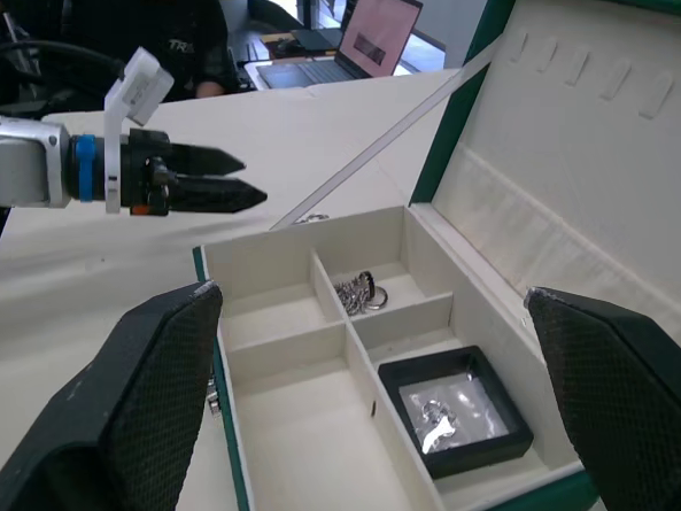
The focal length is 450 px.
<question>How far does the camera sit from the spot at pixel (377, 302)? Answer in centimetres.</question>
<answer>33.5 centimetres.</answer>
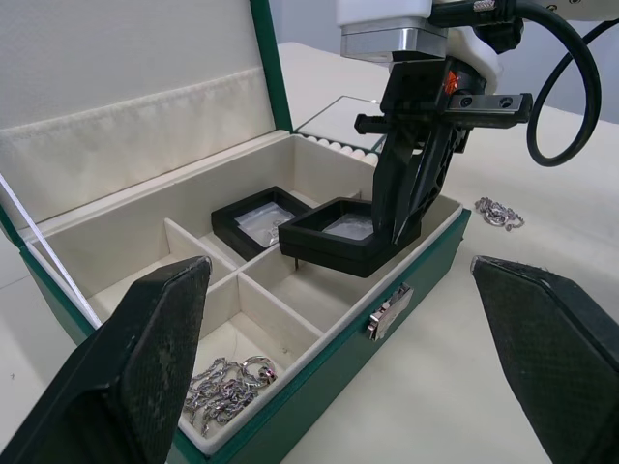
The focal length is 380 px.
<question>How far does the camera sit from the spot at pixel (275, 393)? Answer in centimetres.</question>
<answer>14.7 centimetres.</answer>
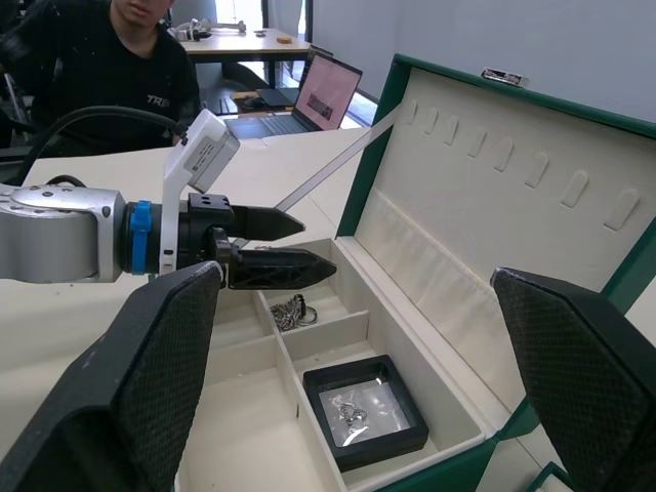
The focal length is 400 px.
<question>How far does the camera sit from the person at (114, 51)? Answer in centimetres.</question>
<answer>101.1 centimetres.</answer>
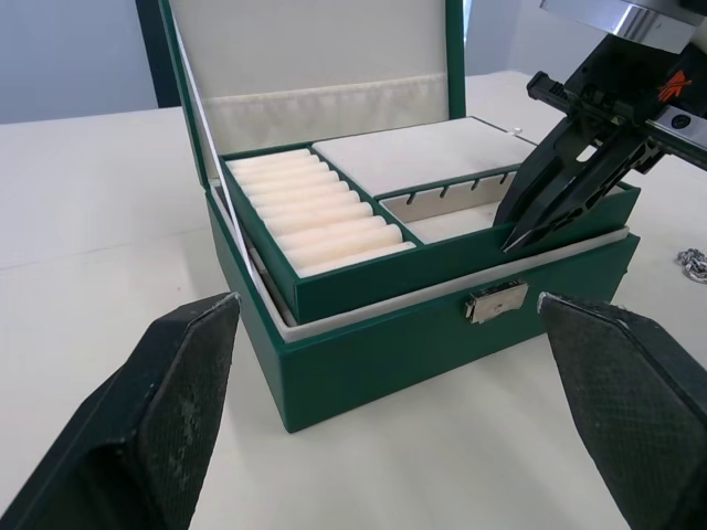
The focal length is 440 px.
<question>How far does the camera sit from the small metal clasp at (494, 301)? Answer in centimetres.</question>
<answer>21.3 centimetres.</answer>
